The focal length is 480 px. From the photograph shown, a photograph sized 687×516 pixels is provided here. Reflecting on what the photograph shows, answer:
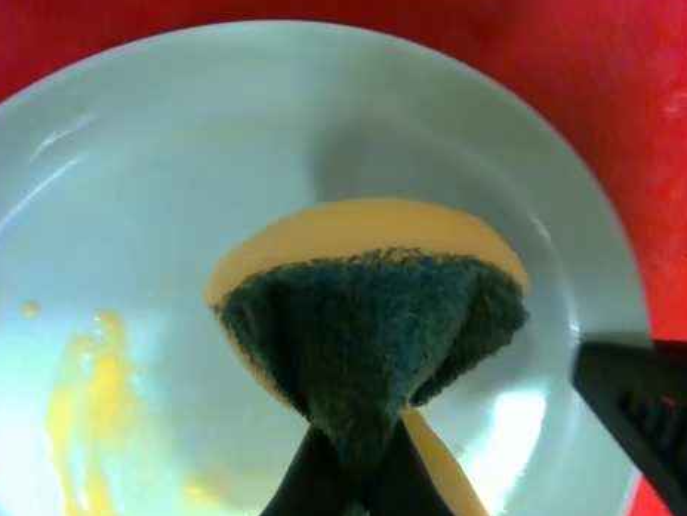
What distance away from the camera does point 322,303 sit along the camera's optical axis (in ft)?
0.25

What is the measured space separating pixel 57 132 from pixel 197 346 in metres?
0.06

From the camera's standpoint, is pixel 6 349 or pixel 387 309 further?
pixel 6 349

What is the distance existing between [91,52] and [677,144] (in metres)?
0.17

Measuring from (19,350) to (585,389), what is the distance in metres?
0.15

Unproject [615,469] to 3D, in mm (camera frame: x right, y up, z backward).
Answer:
(83, -64, -142)

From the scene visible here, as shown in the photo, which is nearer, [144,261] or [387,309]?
[387,309]

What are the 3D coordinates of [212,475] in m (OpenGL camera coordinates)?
(-0.034, -0.057, -0.128)

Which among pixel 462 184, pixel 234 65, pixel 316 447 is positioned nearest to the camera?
pixel 316 447

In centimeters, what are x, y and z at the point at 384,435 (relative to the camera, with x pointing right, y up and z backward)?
(0.6, -2.8, -7.5)

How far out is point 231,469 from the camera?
0.13 meters

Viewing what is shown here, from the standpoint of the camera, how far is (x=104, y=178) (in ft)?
0.37

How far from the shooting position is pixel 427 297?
0.07 metres

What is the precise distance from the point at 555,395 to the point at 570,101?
8.7 cm

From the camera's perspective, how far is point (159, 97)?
106mm

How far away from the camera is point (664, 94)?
142 mm

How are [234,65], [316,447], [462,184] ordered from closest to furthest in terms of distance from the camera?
[316,447], [234,65], [462,184]

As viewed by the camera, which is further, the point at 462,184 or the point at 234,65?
the point at 462,184

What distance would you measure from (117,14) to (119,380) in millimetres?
86

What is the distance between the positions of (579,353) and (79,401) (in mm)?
134

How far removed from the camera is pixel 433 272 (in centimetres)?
7.5

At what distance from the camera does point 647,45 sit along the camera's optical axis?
138mm

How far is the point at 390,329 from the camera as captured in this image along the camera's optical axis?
0.07 meters
